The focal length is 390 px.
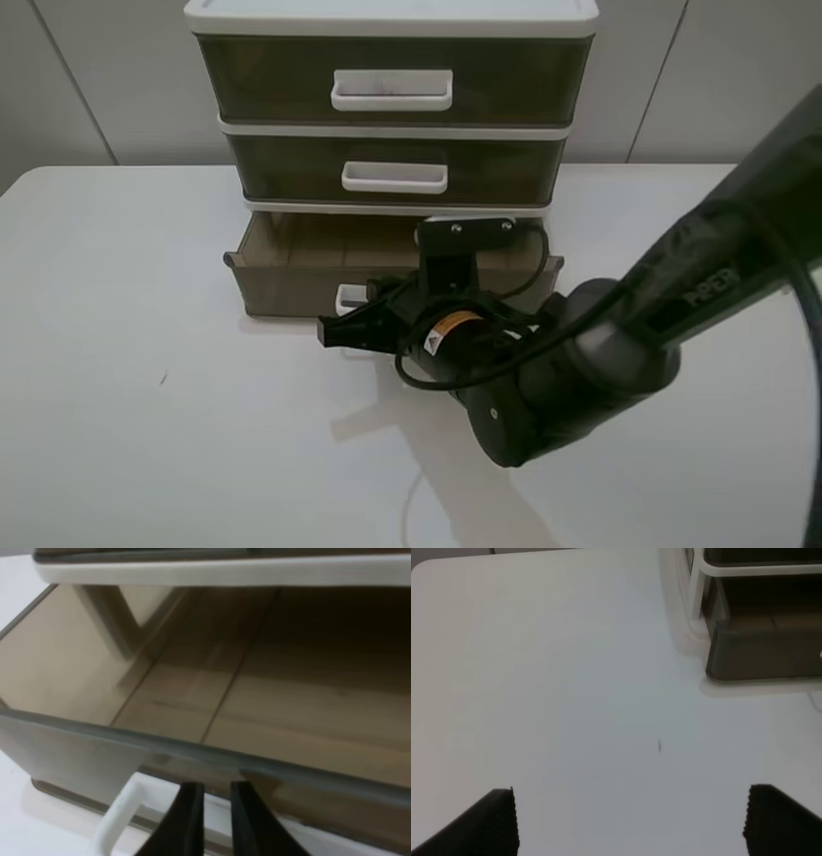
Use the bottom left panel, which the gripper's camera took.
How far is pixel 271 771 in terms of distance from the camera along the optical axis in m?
0.110

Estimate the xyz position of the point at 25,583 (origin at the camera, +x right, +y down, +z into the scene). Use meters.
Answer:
(-0.212, -0.140, 0.461)

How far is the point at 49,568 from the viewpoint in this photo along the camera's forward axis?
0.688ft

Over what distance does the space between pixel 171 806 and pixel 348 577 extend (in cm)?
11.0

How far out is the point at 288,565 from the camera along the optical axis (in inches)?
6.25

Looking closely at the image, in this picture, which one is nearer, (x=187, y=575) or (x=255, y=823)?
(x=255, y=823)

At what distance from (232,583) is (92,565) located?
75mm

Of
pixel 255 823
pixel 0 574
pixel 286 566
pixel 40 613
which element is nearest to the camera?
pixel 255 823

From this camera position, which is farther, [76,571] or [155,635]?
[155,635]

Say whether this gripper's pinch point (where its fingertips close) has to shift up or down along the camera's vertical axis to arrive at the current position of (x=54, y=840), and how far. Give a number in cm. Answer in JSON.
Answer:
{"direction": "down", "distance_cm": 4.4}

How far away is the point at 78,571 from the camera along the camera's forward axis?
205 mm

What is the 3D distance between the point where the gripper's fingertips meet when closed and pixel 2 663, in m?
0.151

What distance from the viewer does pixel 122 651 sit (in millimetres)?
285

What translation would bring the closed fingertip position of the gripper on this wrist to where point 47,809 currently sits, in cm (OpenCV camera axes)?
(-9.4, 3.2, 10.7)

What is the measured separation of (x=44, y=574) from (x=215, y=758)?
16.0 centimetres

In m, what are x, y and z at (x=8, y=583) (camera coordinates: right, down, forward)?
(-0.234, -0.141, 0.465)

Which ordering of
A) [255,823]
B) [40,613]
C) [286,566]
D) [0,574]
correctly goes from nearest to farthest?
1. [255,823]
2. [286,566]
3. [40,613]
4. [0,574]

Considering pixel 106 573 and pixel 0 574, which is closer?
pixel 106 573

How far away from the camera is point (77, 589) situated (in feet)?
0.801

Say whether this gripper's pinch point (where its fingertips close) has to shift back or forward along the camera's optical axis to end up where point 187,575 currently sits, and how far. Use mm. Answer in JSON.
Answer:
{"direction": "forward", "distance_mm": 63}

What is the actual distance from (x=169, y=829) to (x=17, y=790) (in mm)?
187

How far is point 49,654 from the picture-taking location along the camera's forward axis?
0.768 ft

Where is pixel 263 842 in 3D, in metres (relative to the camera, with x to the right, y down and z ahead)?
(0.012, 0.029, 0.083)

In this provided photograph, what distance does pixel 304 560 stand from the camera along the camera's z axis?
0.155m

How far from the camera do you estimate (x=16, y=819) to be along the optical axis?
0.226m

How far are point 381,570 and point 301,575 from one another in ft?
0.098

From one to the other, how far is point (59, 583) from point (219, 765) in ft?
0.520
